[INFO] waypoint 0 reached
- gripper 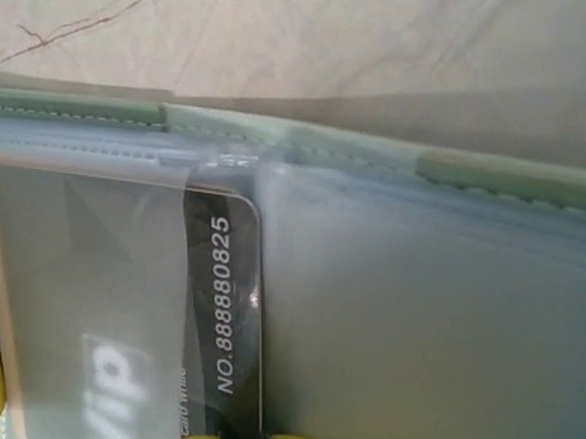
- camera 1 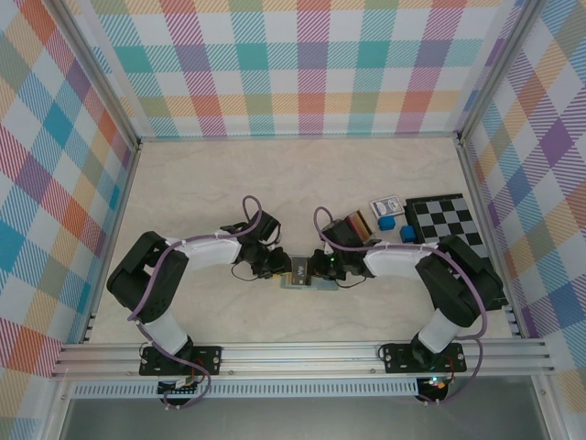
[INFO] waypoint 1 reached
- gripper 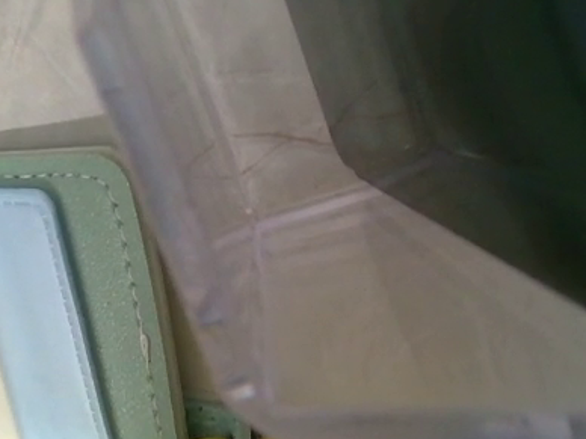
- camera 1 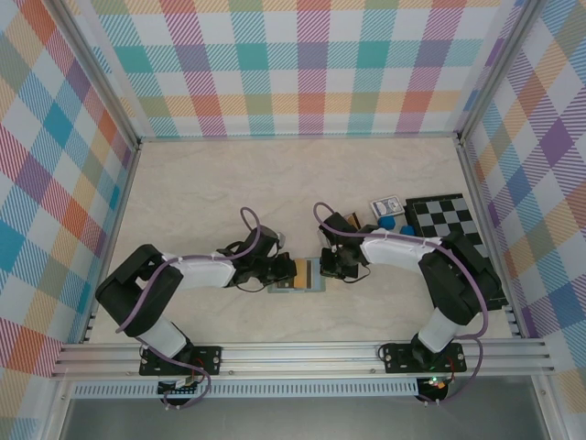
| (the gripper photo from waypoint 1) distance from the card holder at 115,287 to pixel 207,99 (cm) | 2.9 |
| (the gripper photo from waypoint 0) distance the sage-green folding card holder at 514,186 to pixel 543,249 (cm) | 0.8 |
